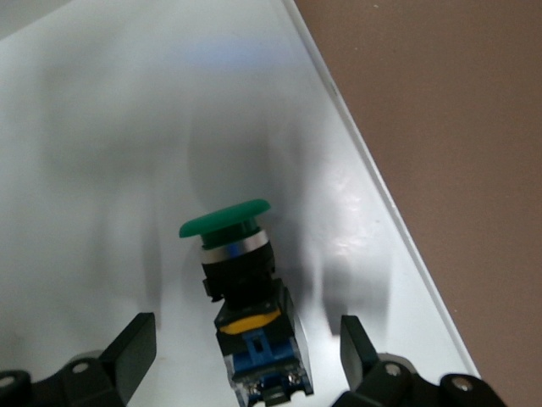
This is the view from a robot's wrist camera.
(1) pointing at the green-capped button at pixel x=241, y=281: required horizontal and vertical move
Give it in centimetres. Tell me briefly.
Solution: 0.2 centimetres left and 3.4 centimetres up, then it's aligned.
(2) What is the depth value of the green-capped button at pixel x=241, y=281? Give it in centimetres. Tell me briefly.
Solution: 12.9 centimetres or so.
